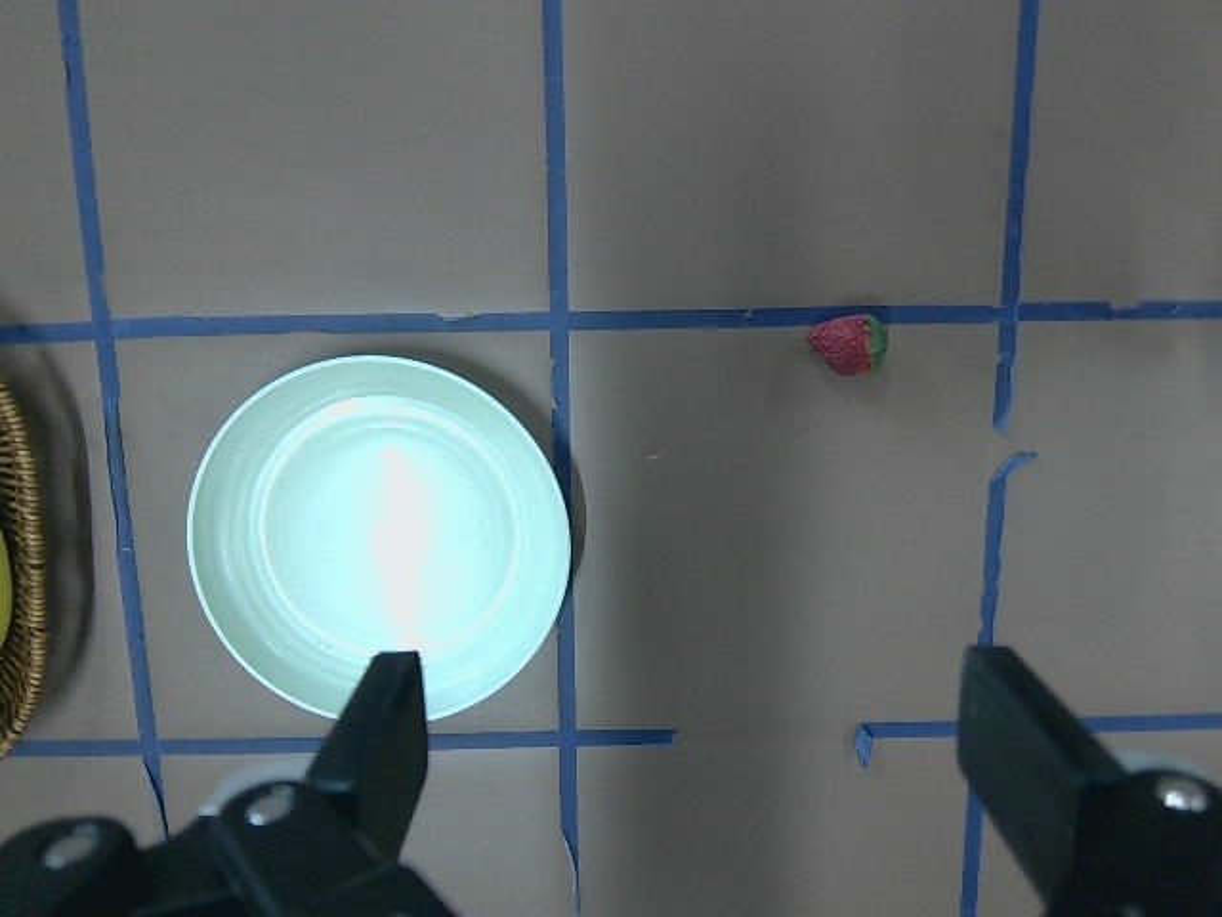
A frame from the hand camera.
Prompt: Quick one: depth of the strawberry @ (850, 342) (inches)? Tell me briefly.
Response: The distance between the lens and the strawberry @ (850, 342) is 17.3 inches.

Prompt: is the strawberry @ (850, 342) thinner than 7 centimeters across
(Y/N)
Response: Y.

